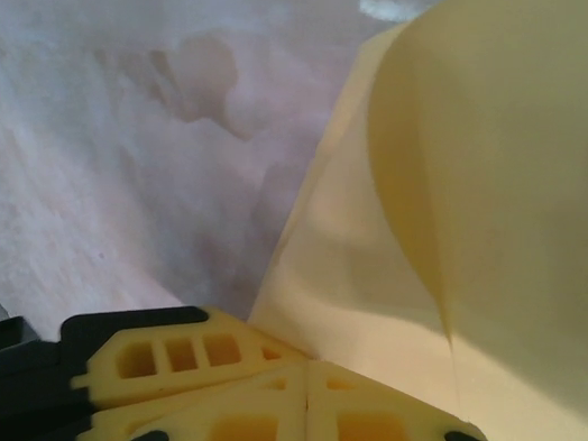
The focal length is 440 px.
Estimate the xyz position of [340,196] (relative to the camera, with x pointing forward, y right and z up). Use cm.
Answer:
(10.3, 1.1, 0.6)

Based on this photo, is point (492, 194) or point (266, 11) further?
point (266, 11)

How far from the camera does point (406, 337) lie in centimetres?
10.6

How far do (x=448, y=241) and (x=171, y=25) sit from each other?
0.097 meters

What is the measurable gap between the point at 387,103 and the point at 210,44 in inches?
2.22

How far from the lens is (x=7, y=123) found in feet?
0.793

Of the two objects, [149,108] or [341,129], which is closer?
[341,129]

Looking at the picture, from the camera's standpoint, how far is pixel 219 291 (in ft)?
0.518

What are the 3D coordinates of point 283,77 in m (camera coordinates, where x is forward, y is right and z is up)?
(0.106, -0.002, 0.034)

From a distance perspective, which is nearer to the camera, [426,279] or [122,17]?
[426,279]

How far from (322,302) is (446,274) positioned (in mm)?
37

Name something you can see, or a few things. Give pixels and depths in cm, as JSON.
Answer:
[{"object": "paper", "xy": [508, 167], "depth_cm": 7.7}]

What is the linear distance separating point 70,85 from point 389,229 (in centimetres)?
14.9

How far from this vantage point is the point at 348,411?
2.75 inches

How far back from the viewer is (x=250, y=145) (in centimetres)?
12.1

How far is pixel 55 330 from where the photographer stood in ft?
1.074

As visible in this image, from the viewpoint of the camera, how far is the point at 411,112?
0.085 meters

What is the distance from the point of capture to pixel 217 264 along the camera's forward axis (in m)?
0.153
